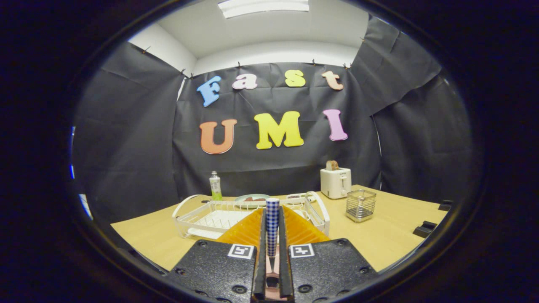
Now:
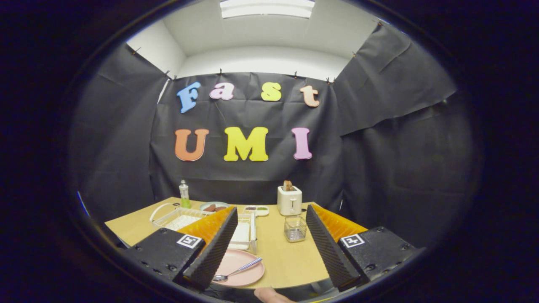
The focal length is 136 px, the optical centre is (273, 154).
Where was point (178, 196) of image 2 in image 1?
[208, 192]
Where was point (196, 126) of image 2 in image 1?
[222, 118]
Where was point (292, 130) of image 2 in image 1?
[323, 112]
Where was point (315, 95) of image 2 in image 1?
[337, 79]
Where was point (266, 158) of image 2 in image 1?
[301, 142]
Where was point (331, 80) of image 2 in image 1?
[347, 65]
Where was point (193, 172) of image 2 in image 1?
[223, 165]
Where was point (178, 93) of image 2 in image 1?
[198, 88]
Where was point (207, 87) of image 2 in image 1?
[228, 80]
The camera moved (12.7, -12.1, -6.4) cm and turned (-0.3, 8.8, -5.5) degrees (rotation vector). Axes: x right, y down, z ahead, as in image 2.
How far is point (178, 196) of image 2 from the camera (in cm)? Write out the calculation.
In image 1: (208, 192)
Lens distortion: too large to triangulate
Depth by eye ≈ 88.6 cm
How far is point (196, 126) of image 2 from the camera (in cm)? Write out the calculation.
In image 1: (222, 118)
Lens distortion: too large to triangulate
Depth by eye ≈ 97.3 cm
